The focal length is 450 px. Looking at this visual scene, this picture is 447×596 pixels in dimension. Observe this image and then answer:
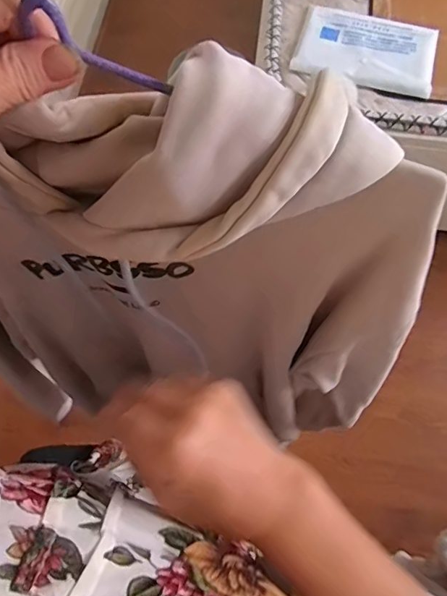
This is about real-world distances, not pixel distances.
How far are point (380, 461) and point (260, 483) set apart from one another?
1.04 meters

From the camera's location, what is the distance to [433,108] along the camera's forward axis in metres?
0.99

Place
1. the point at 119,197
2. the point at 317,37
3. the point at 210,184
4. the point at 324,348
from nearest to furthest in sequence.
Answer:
1. the point at 210,184
2. the point at 119,197
3. the point at 324,348
4. the point at 317,37

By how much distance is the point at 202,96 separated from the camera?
191mm

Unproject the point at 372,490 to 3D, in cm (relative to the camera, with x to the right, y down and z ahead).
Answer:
(37.4, 48.1, 117.2)

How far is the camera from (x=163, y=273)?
36.9 cm

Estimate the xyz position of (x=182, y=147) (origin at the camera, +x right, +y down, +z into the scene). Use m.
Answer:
(-0.018, -0.066, 0.195)

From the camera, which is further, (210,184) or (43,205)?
(43,205)

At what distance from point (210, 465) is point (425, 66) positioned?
1087mm

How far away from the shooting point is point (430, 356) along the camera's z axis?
51.20 inches

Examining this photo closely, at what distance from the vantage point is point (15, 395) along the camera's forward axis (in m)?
1.31

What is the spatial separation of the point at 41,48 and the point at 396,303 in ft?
0.93

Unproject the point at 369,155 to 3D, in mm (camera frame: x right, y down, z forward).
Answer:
(71, -69, 215)

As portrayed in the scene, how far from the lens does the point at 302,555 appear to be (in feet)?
0.85

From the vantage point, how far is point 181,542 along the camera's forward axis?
10.06 inches

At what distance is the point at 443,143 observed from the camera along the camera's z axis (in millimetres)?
1021

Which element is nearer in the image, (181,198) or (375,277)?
(181,198)

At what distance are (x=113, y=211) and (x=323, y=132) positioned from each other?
0.11 m

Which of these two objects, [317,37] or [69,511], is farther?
[317,37]

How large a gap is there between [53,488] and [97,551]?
0.155 ft

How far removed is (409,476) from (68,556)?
114.0 cm

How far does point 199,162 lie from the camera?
7.88 inches

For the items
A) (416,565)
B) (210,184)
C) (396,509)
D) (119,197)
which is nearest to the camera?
(210,184)
